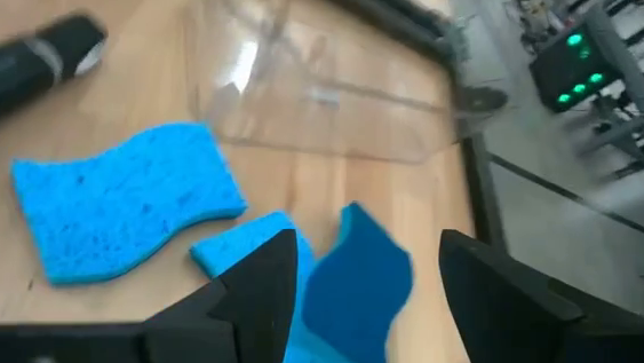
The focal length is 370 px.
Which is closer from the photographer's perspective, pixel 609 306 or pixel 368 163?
pixel 609 306

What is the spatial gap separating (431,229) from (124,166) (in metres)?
0.26

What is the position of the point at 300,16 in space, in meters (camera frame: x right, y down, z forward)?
(-0.023, -0.175, 0.397)

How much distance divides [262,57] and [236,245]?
0.18 meters

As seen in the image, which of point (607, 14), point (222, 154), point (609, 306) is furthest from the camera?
point (607, 14)

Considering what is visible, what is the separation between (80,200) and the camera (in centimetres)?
19.6

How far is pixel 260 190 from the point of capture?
0.27 meters

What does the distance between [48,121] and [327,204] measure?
0.626ft

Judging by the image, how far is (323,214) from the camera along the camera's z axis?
0.947 ft

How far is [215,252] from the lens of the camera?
0.712 feet

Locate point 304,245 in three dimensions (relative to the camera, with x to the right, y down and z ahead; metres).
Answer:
(-0.011, 0.042, 0.241)

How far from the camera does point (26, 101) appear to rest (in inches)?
8.21

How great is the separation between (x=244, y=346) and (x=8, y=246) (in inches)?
7.29

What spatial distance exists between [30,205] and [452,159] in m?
0.37

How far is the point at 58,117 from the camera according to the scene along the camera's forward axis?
22.6 centimetres

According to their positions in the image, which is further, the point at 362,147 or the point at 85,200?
the point at 362,147

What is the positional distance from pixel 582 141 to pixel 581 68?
62.2 cm

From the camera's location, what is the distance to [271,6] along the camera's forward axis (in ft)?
1.25

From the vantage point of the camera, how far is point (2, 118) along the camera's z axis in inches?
8.22

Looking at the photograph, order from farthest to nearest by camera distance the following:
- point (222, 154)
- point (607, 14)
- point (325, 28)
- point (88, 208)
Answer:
1. point (607, 14)
2. point (325, 28)
3. point (222, 154)
4. point (88, 208)

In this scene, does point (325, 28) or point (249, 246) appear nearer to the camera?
point (249, 246)

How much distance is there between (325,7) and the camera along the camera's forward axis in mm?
434

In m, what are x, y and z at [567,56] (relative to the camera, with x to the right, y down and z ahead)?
(1.793, -0.909, 2.656)
